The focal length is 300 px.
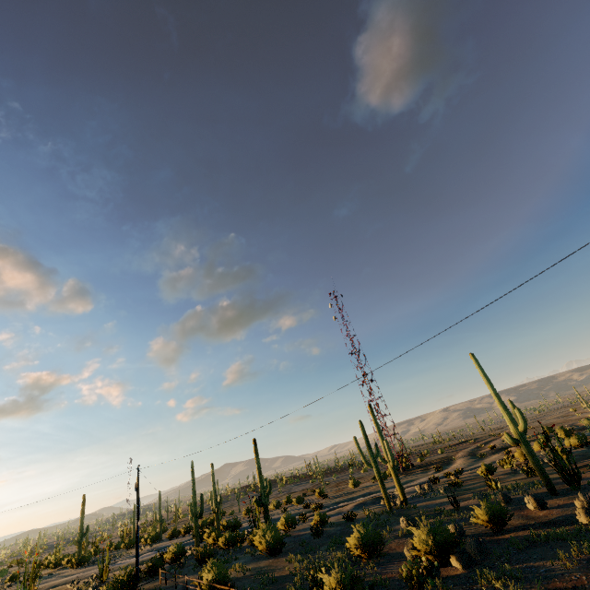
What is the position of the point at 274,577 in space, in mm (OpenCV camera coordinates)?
(-1237, 16852, 17594)

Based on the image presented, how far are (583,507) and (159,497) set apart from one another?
256 ft

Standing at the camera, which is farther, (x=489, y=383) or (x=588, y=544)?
(x=489, y=383)

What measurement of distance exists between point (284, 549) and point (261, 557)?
192cm

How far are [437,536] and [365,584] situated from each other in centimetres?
404

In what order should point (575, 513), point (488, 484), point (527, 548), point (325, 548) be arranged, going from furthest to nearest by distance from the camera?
point (488, 484), point (325, 548), point (575, 513), point (527, 548)

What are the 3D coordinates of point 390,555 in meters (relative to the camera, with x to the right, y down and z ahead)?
(5.49, 14.99, 16.98)

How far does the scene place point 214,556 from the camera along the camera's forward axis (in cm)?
2645

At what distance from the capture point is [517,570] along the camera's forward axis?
1080 centimetres

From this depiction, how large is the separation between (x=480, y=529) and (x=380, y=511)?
48.3ft

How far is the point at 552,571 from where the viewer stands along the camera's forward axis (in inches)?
419

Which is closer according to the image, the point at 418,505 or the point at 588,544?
the point at 588,544

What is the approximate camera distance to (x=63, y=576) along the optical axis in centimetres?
4394

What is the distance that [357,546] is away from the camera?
17484 mm

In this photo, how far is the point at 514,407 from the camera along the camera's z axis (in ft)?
77.2

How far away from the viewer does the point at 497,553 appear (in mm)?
12922

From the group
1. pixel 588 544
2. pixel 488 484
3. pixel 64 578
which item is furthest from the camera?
pixel 64 578

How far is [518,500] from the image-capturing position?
2150 centimetres

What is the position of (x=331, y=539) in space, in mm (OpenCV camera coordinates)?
(2770, 18616, 22438)

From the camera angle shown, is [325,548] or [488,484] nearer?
[325,548]

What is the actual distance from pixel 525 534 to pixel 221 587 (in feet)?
53.0

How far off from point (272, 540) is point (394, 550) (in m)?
10.7

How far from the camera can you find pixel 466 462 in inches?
2345
